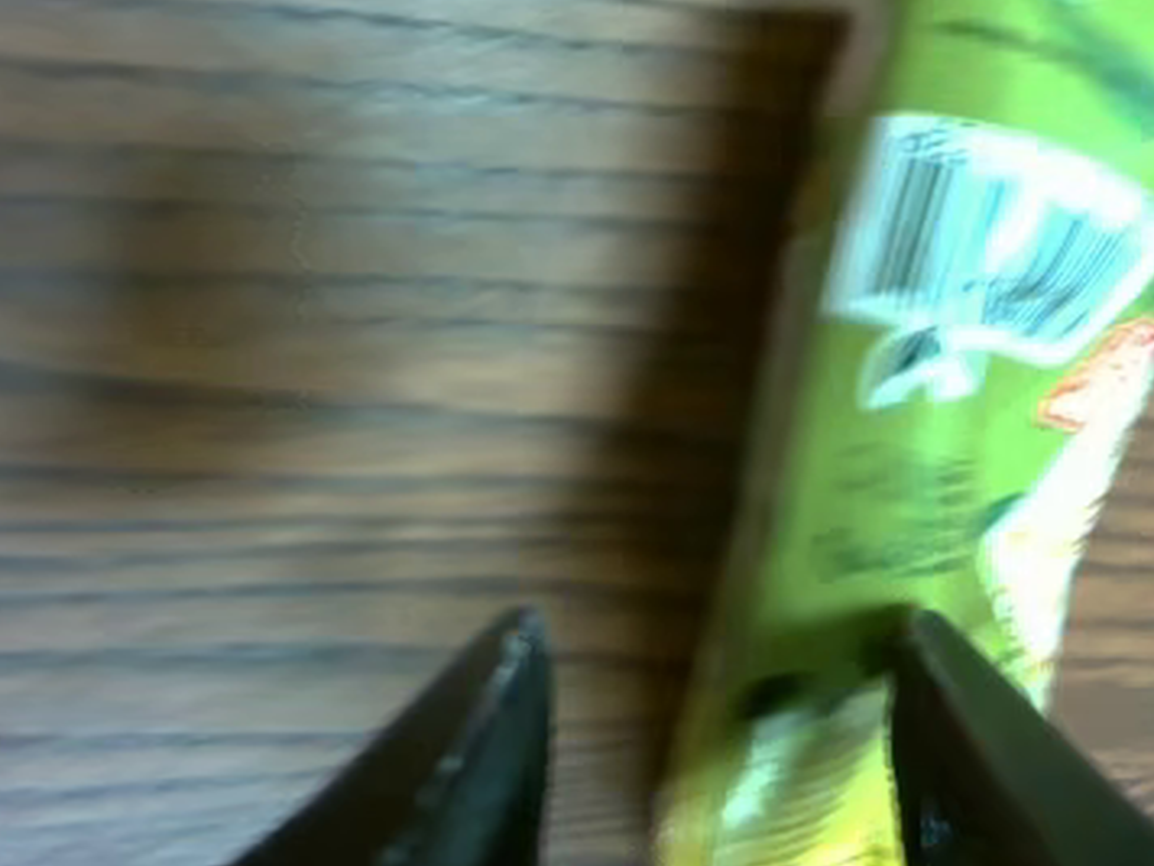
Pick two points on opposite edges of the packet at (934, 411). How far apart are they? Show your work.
Actual span ≈ 3.9 cm
Endpoints: (772, 349), (1107, 479)
Span in the image = √((1107 - 772)² + (479 - 349)²) = 359 px
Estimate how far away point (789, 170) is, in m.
0.150
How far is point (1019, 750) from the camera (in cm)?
6.7
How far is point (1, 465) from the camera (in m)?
0.112
